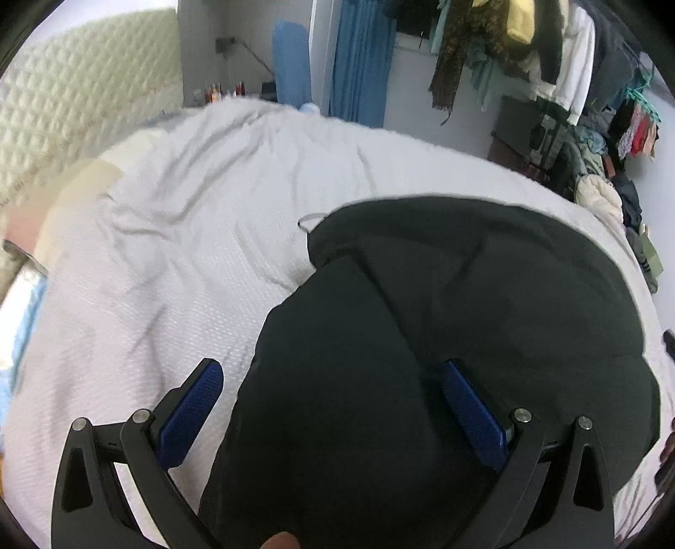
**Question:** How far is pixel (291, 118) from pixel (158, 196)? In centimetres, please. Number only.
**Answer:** 49.7

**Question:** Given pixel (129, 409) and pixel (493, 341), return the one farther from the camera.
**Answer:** pixel (129, 409)

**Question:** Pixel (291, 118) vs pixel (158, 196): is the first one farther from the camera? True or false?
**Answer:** true

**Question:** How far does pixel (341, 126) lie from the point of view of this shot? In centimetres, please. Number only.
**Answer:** 67.1

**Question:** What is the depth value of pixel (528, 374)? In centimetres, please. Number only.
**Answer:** 9.9

